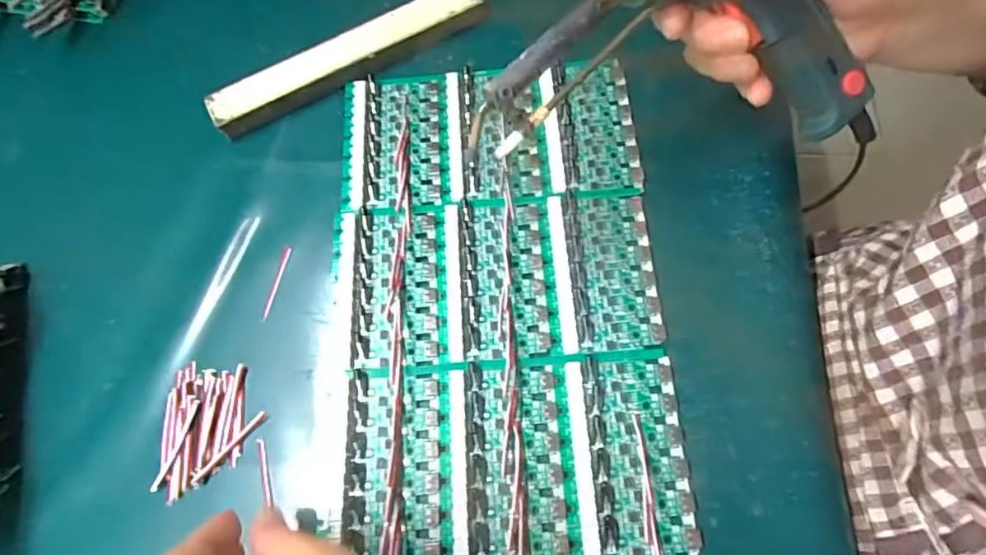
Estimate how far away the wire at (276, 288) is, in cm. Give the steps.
Opposite edges: (289, 247), (263, 320)
True size: about 4.8 cm
Size in the image = sqrt((289 - 263)^2 + (320 - 247)^2) = 77 px
Focal length: about 540 px
Distance from the camera = focal length * true size / size in the image = 540 * 4.8 / 77 = 33.7 cm
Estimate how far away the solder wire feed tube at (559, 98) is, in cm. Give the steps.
Opposite edges: (652, 5), (498, 159)
True size: about 10.1 cm
Size in the image = sqrt((652 - 498)^2 + (159 - 5)^2) = 218 px
Distance from the camera = focal length * true size / size in the image = 540 * 10.1 / 218 = 25.0 cm
